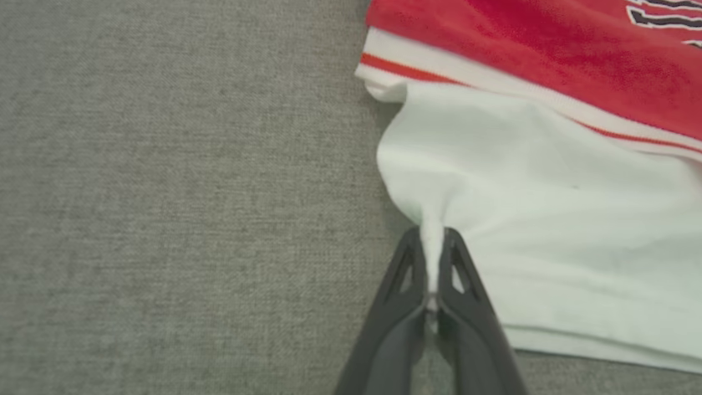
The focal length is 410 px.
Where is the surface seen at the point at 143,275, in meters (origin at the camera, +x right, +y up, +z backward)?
(-0.053, -0.020, -0.113)

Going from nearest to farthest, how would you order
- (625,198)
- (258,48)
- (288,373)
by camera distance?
(288,373), (625,198), (258,48)

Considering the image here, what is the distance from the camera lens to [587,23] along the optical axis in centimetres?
14.3

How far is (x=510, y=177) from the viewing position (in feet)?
0.414

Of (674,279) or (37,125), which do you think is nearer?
(674,279)

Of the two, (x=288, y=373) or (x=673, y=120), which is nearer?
(x=288, y=373)

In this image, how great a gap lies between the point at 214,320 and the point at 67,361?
0.033 meters

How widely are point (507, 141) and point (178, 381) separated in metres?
0.113

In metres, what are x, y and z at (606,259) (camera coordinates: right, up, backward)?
(0.079, -0.019, -0.113)

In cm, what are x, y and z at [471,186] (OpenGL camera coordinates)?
(3.8, 0.4, -12.4)

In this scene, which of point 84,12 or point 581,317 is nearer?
point 581,317

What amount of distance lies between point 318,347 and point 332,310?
0.033 feet

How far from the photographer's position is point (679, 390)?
0.097 m

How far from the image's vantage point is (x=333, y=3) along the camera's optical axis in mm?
177

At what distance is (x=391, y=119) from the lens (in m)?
0.142

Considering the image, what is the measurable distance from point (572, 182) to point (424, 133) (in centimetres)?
5.2

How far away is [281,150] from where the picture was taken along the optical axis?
0.441 feet

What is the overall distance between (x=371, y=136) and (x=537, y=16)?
0.079 meters

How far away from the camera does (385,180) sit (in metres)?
0.121

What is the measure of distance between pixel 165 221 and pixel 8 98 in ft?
0.235

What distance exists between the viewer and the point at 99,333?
106 mm

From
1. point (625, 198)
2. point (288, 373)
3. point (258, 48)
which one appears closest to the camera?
point (288, 373)

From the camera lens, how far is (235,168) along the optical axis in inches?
5.14
